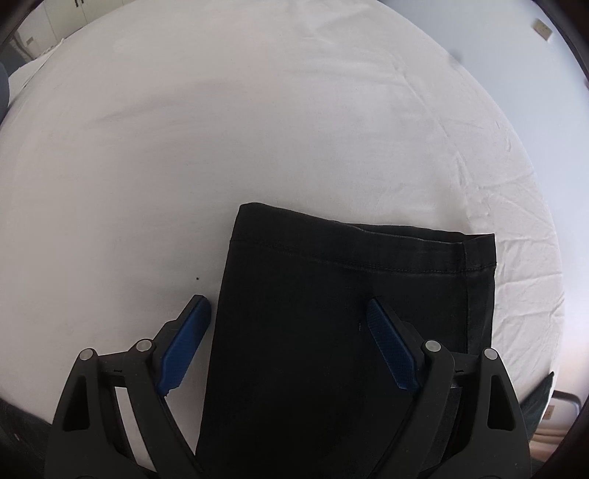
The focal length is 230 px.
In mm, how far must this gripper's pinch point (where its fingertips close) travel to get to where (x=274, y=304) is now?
32

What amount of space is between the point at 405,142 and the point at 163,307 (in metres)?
0.296

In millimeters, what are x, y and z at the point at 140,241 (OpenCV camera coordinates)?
(-134, 1, 169)

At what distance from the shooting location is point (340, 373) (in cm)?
14.9

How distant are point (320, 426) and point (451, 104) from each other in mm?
461

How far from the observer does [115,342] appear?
5.59 inches

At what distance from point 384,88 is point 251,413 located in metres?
0.395

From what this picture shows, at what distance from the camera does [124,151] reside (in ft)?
0.618

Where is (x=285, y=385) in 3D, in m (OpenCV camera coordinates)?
(-0.005, 0.106, 0.143)

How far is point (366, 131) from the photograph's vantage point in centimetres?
22.3

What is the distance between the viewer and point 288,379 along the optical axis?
0.474ft

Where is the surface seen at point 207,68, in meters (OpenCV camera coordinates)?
(-0.114, -0.231, 0.227)

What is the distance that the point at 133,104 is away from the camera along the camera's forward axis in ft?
0.664

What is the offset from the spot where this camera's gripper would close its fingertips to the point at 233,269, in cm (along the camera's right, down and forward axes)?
(-4.4, -1.5, 3.4)

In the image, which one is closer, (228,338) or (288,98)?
(228,338)

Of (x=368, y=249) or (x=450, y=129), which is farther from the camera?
(x=450, y=129)

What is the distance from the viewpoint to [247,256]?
16.6cm

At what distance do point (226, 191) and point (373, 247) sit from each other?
5.19 inches

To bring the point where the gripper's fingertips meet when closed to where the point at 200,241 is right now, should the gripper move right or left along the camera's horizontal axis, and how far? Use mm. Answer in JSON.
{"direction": "left", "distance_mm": 75}

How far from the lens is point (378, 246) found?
0.175 metres

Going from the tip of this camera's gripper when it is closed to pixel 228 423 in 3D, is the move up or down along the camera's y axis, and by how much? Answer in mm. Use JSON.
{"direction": "down", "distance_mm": 106}

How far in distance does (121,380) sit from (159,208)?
151 mm

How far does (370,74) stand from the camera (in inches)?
9.95

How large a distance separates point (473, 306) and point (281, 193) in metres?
0.218
